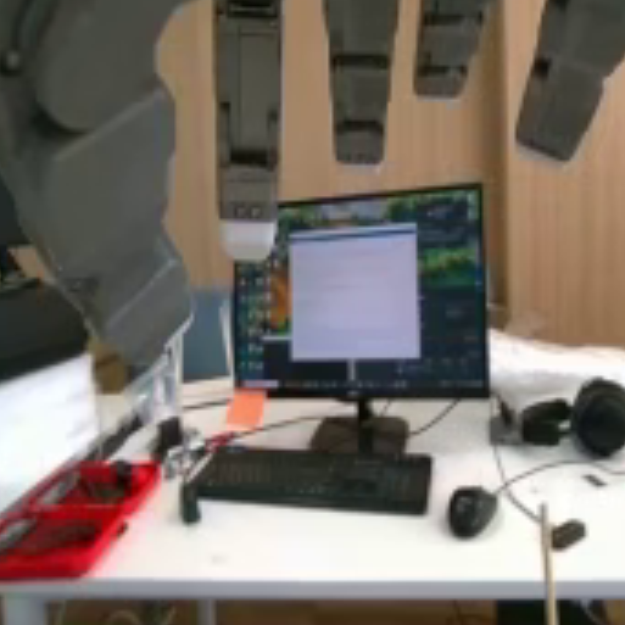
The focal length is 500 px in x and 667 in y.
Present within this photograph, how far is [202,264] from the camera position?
9.783 ft

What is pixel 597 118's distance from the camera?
2352 mm

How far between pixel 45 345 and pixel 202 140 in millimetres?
1864

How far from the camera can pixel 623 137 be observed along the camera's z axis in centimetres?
235.1

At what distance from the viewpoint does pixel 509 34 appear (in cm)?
240.4

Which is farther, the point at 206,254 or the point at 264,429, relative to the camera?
the point at 206,254

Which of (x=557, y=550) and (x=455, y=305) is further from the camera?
(x=455, y=305)

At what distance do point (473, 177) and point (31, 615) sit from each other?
247.1 centimetres

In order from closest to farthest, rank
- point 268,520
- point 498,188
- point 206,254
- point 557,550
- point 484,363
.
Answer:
point 557,550
point 268,520
point 484,363
point 498,188
point 206,254

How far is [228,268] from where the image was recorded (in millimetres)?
2958

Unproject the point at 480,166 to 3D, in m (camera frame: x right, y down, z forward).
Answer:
(0.920, -0.603, 2.673)

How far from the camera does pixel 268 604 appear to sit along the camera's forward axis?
191.3 cm

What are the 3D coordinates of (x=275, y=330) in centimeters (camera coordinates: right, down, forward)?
(-7.9, 2.9, 111.1)

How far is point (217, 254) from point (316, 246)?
1.966m

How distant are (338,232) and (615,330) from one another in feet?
6.554

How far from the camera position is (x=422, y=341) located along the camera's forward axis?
1014 mm

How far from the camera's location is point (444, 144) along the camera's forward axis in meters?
2.695

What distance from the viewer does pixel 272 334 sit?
111.3 cm

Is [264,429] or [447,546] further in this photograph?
[264,429]

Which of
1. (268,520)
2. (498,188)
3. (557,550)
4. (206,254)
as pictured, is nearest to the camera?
(557,550)

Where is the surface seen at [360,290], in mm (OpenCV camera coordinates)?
(100, -35, 1053)

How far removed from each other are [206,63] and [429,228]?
225.6cm

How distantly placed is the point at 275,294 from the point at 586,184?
1.963 meters
